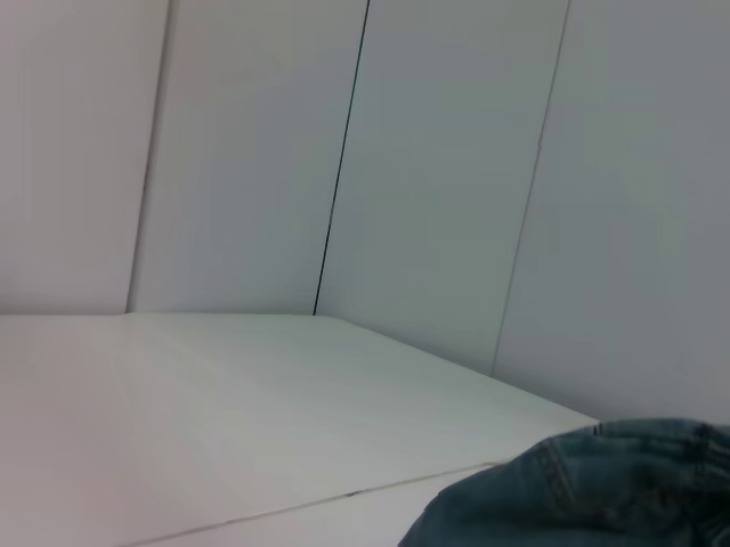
3D dist the spot at [334, 117] to the spot at [112, 378] (cm): 65.6
the spot at [334, 117] depth (from camera) (cm): 122.2
the spot at [371, 359] farther than the spot at [112, 378] by (cm): 28.5
straight-line distance the spot at [165, 125] to the spot at [487, 254] (cm): 52.2
z offset the spot at [367, 37] from the spot at [165, 125] (cm): 24.2
camera-to-spot at [419, 34] distance (cm): 118.9
the spot at [487, 254] z distance from camera (cm): 108.9
